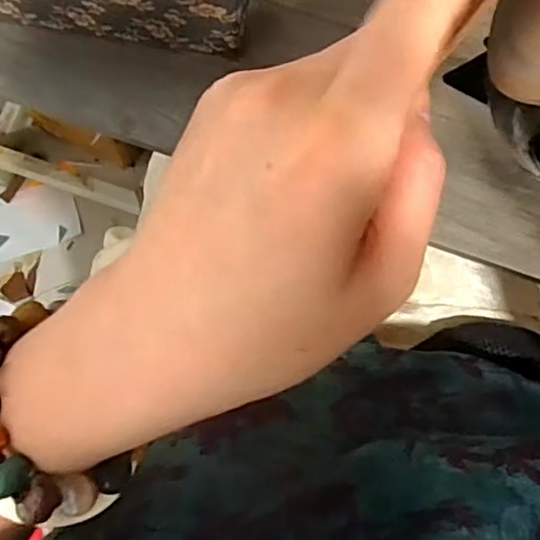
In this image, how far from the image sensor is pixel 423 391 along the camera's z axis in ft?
1.28

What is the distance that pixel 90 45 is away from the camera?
0.41m

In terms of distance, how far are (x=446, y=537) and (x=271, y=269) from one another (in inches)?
5.66

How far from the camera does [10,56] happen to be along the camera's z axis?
16.03 inches

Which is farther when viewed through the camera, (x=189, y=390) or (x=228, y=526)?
(x=228, y=526)

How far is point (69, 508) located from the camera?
0.700ft

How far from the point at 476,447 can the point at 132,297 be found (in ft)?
0.60

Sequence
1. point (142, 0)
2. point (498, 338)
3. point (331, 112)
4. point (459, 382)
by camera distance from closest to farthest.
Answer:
point (331, 112) → point (142, 0) → point (459, 382) → point (498, 338)

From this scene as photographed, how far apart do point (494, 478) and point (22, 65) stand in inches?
14.25

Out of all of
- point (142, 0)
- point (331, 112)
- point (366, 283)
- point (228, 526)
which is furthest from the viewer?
point (142, 0)

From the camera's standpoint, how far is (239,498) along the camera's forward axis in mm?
259

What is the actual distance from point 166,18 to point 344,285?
0.889 feet

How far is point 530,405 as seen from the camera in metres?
0.38

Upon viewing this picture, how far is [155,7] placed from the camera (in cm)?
35.5

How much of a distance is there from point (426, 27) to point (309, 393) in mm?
254

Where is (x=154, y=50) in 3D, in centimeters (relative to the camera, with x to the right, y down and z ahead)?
(-7.7, -14.7, 40.6)

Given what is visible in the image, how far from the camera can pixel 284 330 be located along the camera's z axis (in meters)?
0.16

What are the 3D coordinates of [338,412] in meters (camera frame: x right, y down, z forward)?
(0.038, 0.076, 0.361)

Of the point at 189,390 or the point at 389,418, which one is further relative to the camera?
the point at 389,418

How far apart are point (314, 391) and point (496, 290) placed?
0.22 meters

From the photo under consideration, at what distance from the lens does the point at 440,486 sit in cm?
26.6

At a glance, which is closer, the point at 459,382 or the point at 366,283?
the point at 366,283

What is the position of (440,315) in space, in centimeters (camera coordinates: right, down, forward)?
(13.1, 3.3, 50.0)
